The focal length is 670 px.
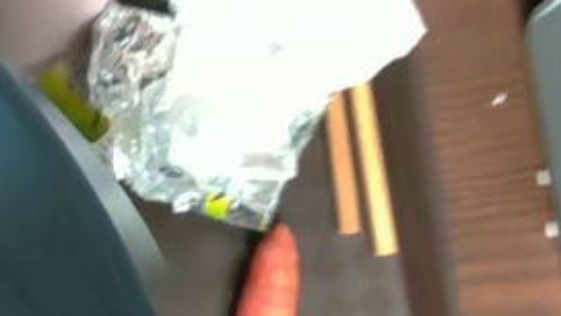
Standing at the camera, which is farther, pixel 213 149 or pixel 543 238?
pixel 543 238

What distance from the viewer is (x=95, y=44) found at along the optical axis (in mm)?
203

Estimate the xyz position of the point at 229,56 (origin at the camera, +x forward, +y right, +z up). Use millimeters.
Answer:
(221, -17, 32)

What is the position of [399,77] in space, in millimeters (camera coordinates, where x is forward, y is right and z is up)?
(282, 48, 32)

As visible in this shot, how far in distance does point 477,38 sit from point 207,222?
14.5cm

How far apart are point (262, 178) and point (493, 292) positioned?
120mm

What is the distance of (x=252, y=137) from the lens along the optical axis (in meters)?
0.217

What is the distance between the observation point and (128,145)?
0.681 ft

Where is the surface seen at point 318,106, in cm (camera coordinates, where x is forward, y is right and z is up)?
(23.2, 1.2, 1.7)

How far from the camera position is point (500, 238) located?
0.933 feet

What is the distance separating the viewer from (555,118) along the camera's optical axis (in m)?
0.296

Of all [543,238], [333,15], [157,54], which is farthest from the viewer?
[543,238]

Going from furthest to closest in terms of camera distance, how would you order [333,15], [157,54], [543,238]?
[543,238], [333,15], [157,54]

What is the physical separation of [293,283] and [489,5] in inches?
6.13

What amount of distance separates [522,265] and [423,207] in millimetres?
52

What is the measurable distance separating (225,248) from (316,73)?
7.1 centimetres

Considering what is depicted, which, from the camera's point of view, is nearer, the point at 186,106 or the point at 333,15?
the point at 186,106

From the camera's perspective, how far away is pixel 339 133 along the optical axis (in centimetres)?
26.9

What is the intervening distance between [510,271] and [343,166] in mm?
85

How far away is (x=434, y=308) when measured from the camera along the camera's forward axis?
0.873 ft

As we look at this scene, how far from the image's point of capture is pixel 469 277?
276mm

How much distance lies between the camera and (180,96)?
0.213m
